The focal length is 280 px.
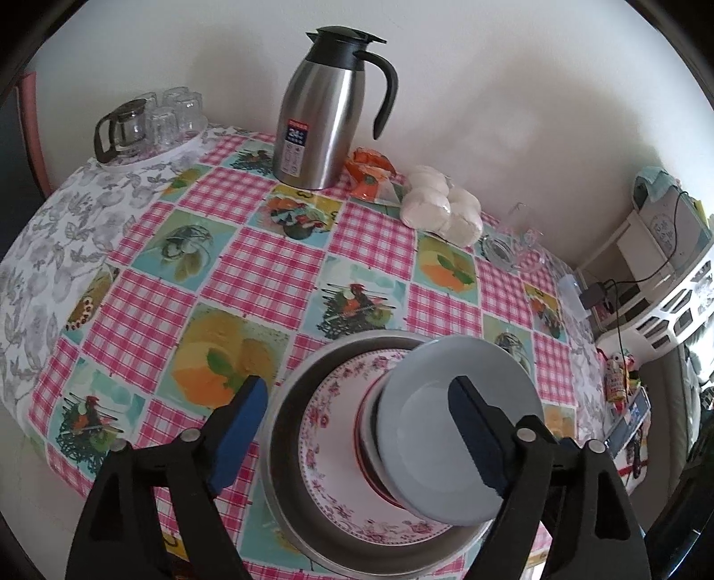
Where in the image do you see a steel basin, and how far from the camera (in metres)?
(290,428), 0.192 metres

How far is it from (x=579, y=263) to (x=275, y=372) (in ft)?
2.92

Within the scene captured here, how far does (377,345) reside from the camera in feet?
0.82

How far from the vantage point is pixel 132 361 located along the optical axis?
0.21 metres

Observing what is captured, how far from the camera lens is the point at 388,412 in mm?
132

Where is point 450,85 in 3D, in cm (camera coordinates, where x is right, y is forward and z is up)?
(18.6, 38.6, 43.6)

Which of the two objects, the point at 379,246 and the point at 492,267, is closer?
the point at 379,246

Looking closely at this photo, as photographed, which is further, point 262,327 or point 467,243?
point 467,243

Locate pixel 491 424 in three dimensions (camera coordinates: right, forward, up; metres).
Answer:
(0.047, 0.080, -0.041)

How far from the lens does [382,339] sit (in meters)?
0.26

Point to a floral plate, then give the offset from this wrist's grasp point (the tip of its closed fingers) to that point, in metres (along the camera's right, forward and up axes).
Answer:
[330, 428], offset (-0.022, 0.089, -0.070)

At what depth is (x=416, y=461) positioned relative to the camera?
135mm

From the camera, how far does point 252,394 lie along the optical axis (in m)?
0.10

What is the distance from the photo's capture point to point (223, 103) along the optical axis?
17.77 inches

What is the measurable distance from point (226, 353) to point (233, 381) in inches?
1.25

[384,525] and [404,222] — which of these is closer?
[384,525]

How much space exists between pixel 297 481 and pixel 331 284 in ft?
0.76

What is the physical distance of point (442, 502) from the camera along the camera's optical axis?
110 millimetres

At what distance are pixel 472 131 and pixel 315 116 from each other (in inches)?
13.82

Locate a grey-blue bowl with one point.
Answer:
[451, 428]
